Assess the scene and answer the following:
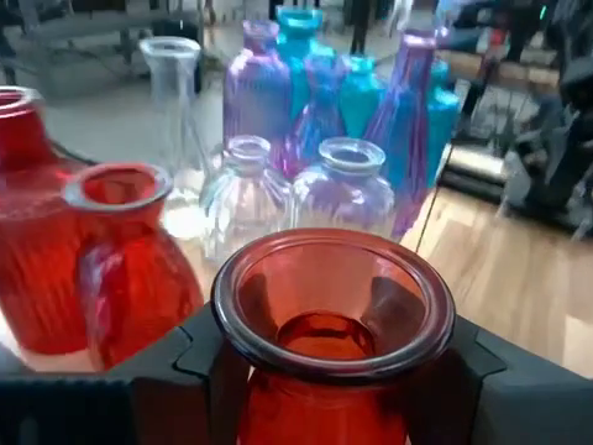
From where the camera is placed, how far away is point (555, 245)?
58.2cm

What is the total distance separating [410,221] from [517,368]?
0.27 metres

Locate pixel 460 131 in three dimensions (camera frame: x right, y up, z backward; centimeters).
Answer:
(103.8, 57.7, -256.8)

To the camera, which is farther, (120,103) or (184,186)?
(120,103)

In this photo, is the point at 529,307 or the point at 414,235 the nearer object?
the point at 529,307

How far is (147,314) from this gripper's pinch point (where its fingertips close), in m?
0.08

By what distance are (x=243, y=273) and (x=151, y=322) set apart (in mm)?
86

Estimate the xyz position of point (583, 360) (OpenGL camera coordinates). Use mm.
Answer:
(297, -142, -416)

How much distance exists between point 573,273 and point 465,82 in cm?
121.1

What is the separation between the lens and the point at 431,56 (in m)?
0.26

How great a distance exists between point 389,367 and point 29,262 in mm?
166

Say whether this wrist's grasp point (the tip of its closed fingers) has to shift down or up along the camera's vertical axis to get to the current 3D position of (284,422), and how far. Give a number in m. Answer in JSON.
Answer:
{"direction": "down", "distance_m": 0.019}

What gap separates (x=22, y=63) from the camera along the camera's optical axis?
2995 millimetres

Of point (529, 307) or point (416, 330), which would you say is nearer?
point (416, 330)

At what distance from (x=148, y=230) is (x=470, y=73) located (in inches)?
64.65

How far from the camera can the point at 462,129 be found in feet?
8.44

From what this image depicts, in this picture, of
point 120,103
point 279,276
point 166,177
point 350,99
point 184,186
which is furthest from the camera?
point 120,103

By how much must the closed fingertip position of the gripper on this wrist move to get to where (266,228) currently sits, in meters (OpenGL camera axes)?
(-0.026, 0.017, -0.141)

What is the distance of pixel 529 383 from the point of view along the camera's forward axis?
54 millimetres

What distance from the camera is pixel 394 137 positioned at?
0.949 ft

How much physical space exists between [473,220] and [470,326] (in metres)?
0.59

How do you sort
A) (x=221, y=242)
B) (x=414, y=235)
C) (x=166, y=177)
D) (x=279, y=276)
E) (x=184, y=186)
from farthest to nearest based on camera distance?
(x=414, y=235) → (x=184, y=186) → (x=221, y=242) → (x=166, y=177) → (x=279, y=276)

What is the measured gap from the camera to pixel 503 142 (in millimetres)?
2535

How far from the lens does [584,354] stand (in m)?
0.42

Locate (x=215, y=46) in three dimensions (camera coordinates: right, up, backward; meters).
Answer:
(-0.904, 1.963, -4.439)

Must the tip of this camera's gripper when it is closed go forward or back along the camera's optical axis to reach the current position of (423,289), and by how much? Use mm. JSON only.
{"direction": "back", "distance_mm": 24}

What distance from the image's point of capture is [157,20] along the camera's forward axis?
10.779 ft
